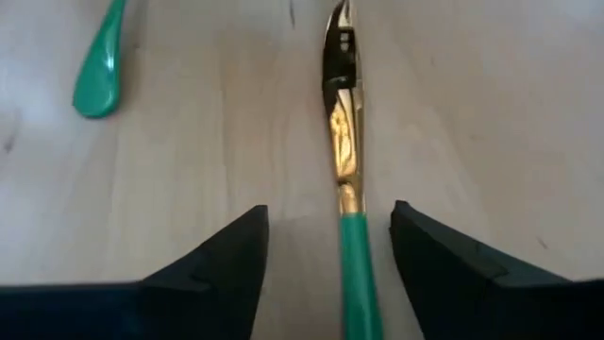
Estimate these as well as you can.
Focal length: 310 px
**Based on this photo, what's the distance between the green handle at x=356, y=274 and point x=522, y=67? [centimeters] Return JSON.**
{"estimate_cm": 11.8}

**closer one? point x=222, y=250 / the green handle at x=356, y=274
Return JSON.**
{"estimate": "point x=222, y=250"}

**Give the depth of point x=522, y=67 relative to the camera. [centimeters] Return JSON.**
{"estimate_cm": 13.4}

**What is the Euclidean distance between point x=326, y=290 and point x=251, y=136? [centimeters] Return JSON.**
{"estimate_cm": 6.5}

